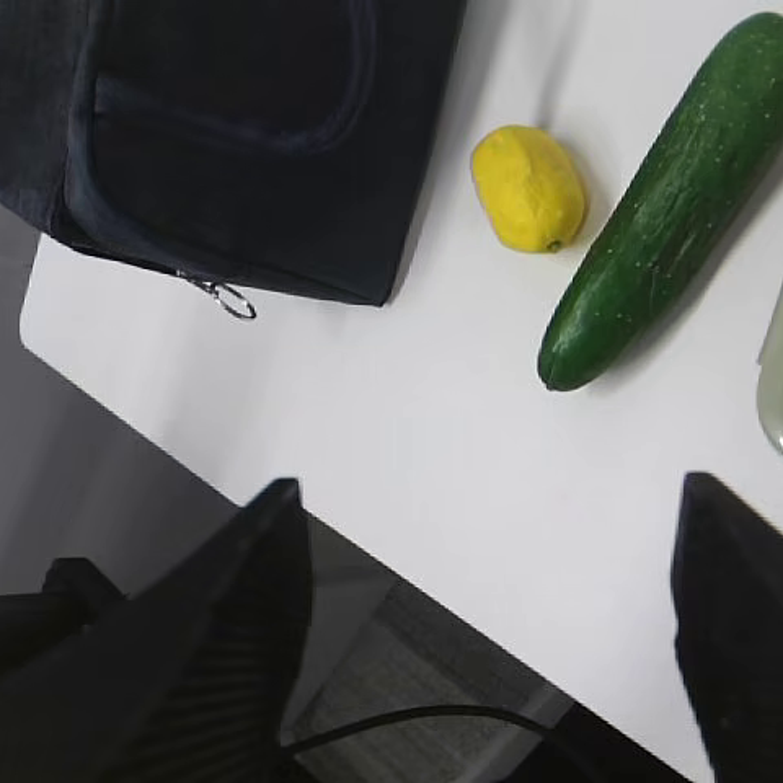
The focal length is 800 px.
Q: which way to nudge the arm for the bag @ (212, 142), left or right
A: Left.
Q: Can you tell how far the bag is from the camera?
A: ~0.34 metres.
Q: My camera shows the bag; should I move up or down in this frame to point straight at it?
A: Up.
